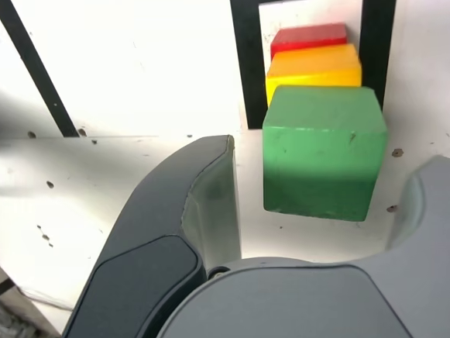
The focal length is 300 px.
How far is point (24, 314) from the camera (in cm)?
255.8
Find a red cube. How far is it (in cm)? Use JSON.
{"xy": [328, 34], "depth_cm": 16.6}
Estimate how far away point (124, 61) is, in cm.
23.6
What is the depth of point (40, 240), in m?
0.43
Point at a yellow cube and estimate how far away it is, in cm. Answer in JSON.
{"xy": [331, 65], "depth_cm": 13.5}
